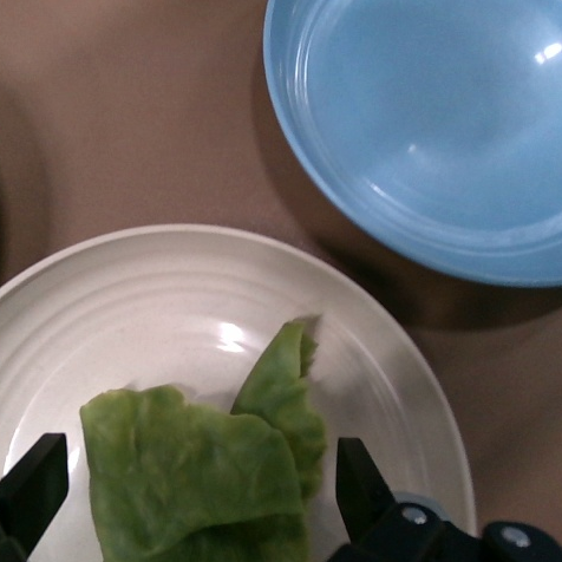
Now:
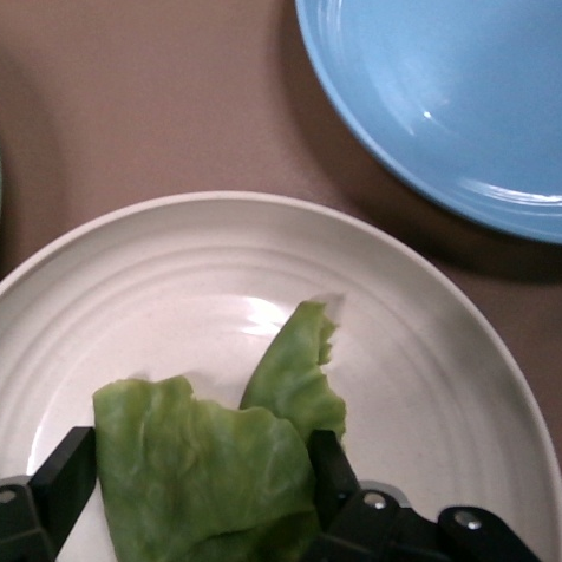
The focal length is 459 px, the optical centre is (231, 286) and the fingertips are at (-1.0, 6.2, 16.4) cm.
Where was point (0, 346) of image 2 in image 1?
out of view
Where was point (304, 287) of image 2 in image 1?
[263, 309]
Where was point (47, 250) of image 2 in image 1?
[30, 271]
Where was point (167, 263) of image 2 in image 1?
[140, 284]
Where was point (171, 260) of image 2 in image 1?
[144, 282]
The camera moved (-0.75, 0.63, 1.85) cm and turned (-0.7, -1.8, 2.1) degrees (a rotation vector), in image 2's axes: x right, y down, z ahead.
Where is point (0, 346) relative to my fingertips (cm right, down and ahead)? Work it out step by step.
Match in image 1: out of view, so can't triangulate
Estimated depth ~ 14.8 cm
Right of the camera = (x - centre x) * depth / focal length = (0 - 231) * 14.8 / 459 = -7.4 cm
Down from the camera = (y - centre y) * depth / focal length = (346 - 286) * 14.8 / 459 = 1.9 cm
From the fingertips = (right, down, depth) - fingertips = (-7.4, 1.9, 14.8) - (-1.0, 6.2, 16.4) = (-6.4, -4.3, -1.6) cm
Between the fingers? no
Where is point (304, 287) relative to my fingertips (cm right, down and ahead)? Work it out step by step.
Match in image 1: (263, 309)
Lens distortion: small
With the camera's turn undone = (263, 309) rotated by (0.7, 1.8, -2.1) degrees = (278, 302)
Parallax in x = 278 - 304 = -26 px
Pixels from centre = 278 - 231 = 47 px
Depth = (focal length * move right - pixels from centre * move ahead) / parallax = (459 * (-0.75) - 47 * 1.85) / (-26) = (-344.25 - 86.95) / (-26) = -431.2 / (-26) = 16.6 cm
Right of the camera = (x - centre x) * depth / focal length = (304 - 231) * 16.6 / 459 = 2.6 cm
Down from the camera = (y - centre y) * depth / focal length = (287 - 286) * 16.6 / 459 = 0.0 cm
From the fingertips = (right, down, depth) - fingertips = (2.6, 0.0, 16.6) - (-1.0, 6.2, 16.4) = (3.6, -6.2, 0.2) cm
Between the fingers? no
